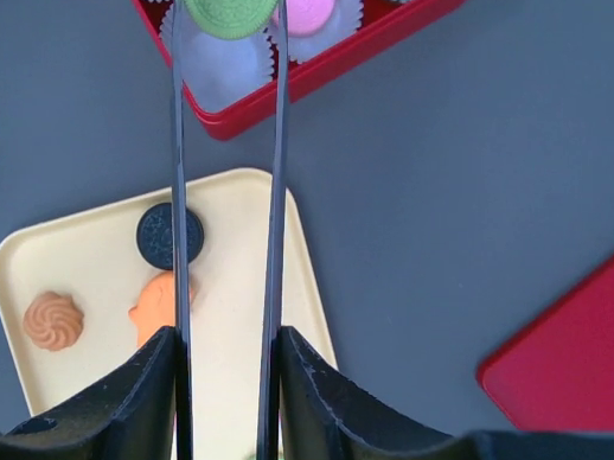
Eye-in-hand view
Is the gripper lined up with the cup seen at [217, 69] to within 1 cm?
no
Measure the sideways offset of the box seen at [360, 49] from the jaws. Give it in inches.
From here, 3 in right.
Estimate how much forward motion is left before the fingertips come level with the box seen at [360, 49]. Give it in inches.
8 in along the approach axis.
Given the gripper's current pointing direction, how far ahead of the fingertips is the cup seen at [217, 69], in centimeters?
22 cm or so.
